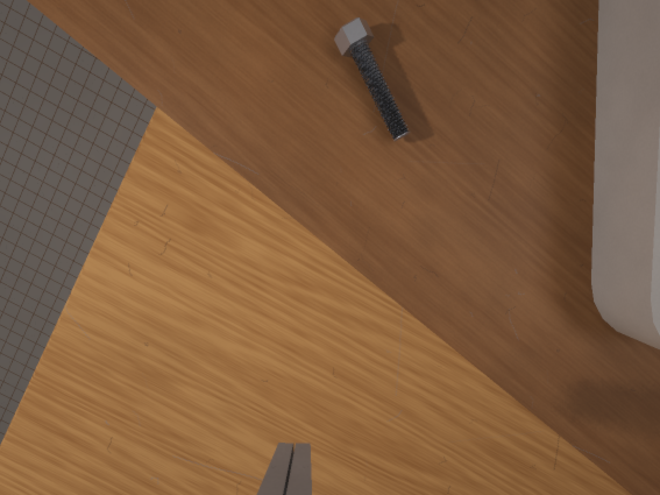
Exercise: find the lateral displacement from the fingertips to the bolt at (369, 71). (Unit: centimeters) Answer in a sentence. The lateral shift required before the jaws line up with the bolt at (369, 71) is 2.5 centimeters to the right.
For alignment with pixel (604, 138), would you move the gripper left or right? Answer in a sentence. In the photo, pixel (604, 138) is found to the right of the gripper.
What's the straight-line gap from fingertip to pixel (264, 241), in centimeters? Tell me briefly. Measured from the fingertips, pixel (264, 241) is 9.7 centimeters away.
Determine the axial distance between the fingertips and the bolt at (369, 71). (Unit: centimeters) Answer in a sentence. Measured along the approach axis, the fingertips are short of the bolt at (369, 71) by 6.8 centimeters.
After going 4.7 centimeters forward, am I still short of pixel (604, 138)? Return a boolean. True
